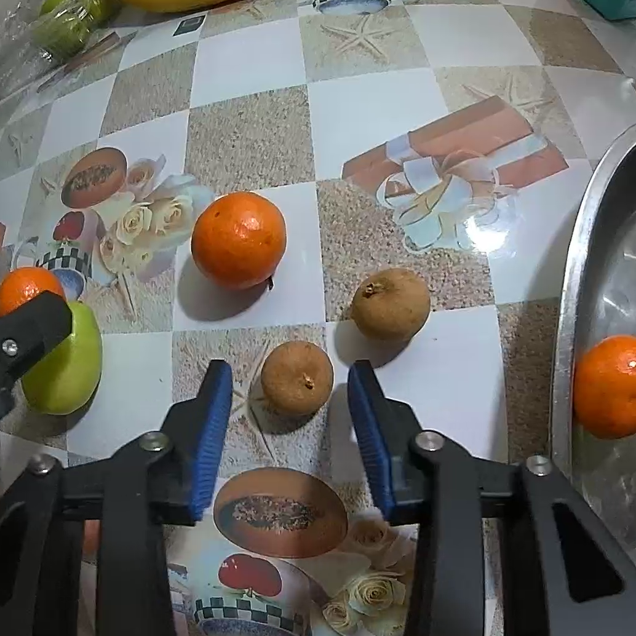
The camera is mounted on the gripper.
narrower than 0.7 inches, the orange?
=> No.
what's the real distance the brown fruit at x=296, y=378 to the steel bowl at x=589, y=219
=> Approximately 4.5 inches.
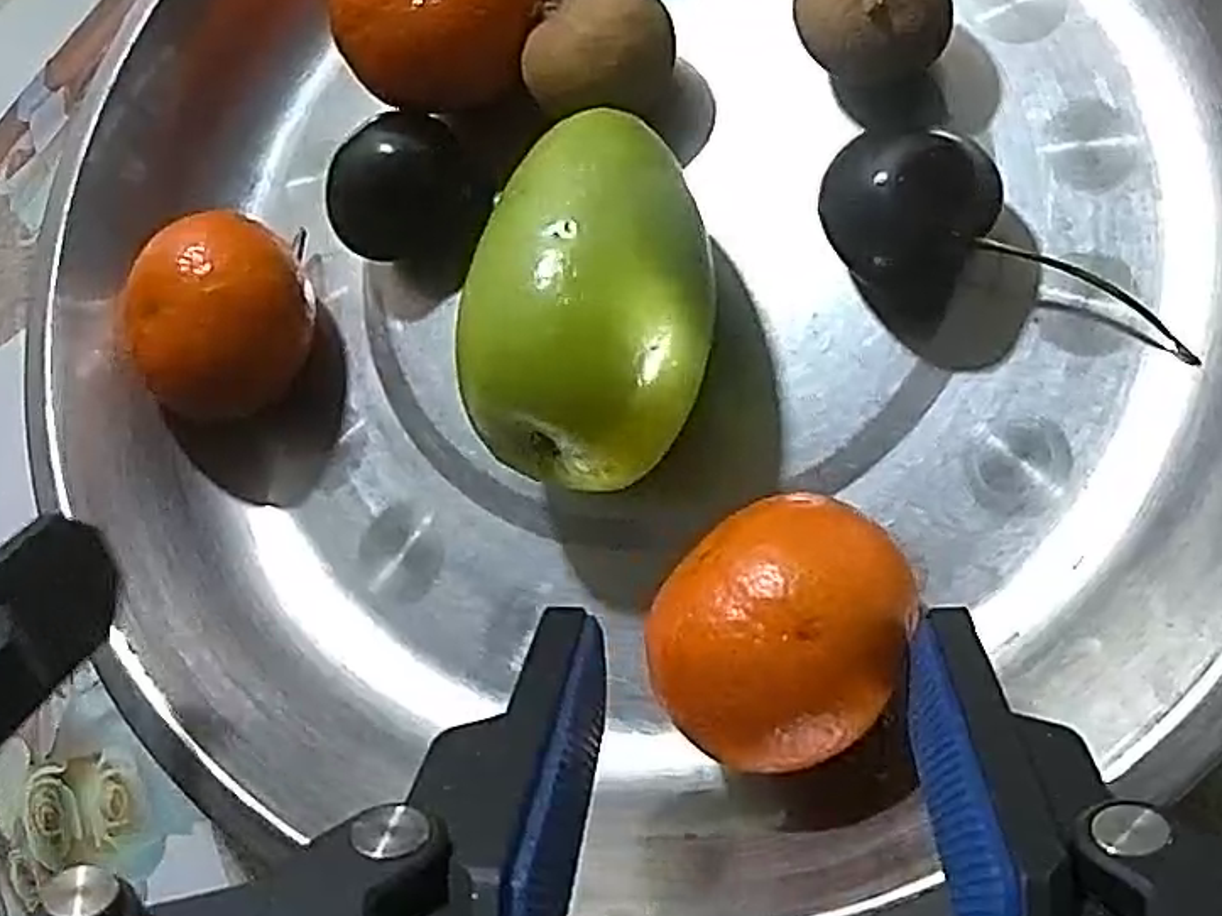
narrower than 3 inches, the small round orange tangerine?
=> Yes.
